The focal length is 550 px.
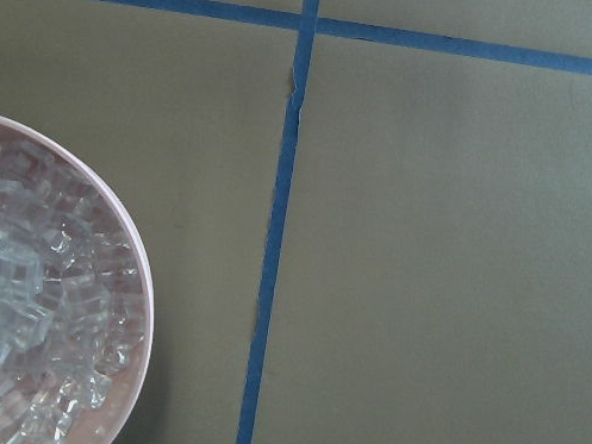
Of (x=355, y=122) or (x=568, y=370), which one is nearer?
(x=355, y=122)

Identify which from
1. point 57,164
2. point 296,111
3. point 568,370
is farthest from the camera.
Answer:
point 568,370

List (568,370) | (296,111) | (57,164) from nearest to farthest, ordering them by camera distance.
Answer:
(57,164) → (296,111) → (568,370)

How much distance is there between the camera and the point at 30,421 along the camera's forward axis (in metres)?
0.31

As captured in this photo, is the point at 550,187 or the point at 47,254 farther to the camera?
the point at 550,187

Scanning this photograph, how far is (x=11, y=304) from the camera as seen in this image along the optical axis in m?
0.30

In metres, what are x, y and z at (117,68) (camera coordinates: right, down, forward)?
(-0.113, -0.097, 0.341)

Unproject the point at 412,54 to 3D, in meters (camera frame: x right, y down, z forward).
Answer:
(0.074, -0.107, 0.348)

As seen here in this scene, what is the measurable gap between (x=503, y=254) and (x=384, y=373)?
11.0 cm

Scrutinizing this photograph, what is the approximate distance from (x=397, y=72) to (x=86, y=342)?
9.74 inches

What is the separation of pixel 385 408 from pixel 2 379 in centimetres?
23.6

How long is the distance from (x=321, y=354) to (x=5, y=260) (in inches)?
7.88

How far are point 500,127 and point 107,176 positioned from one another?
0.832 ft

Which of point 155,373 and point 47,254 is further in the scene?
point 155,373

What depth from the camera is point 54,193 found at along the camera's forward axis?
0.961 feet

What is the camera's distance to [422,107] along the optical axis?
35.2 centimetres

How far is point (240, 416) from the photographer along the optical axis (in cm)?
37.0

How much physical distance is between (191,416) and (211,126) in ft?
0.63

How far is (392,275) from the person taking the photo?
0.36 metres

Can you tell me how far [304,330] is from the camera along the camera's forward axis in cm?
36.5

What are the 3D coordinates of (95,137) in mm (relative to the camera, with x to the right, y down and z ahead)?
(-128, -54, 345)

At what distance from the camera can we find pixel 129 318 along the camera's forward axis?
12.02 inches

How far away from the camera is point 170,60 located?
342 mm
